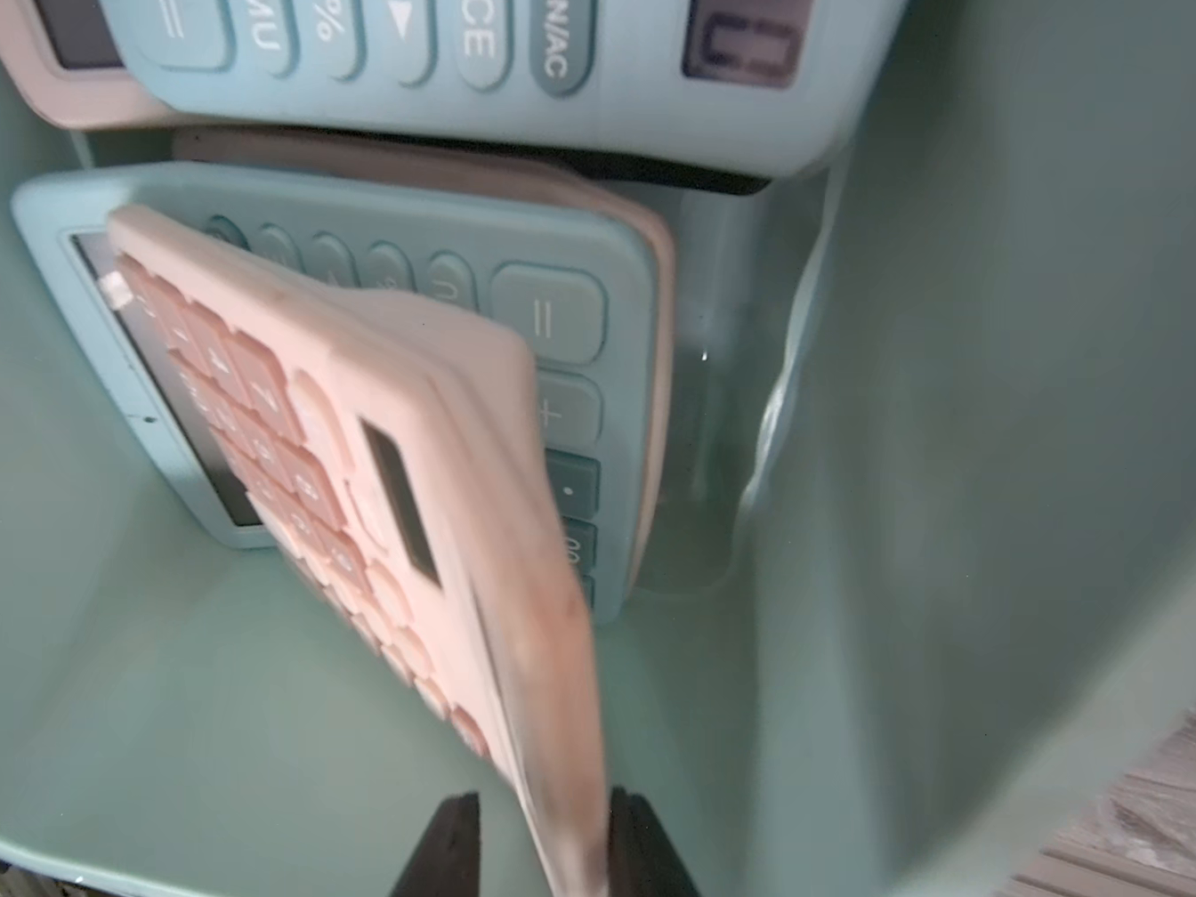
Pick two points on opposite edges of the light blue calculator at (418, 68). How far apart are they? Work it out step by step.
Real size ≈ 13.3 cm
Edge pixels: (127, 68), (877, 68)
Apparent size = 877 - 127 = 750 px
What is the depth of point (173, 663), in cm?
17.8
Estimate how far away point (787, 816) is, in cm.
12.5
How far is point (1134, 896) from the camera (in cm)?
32.7
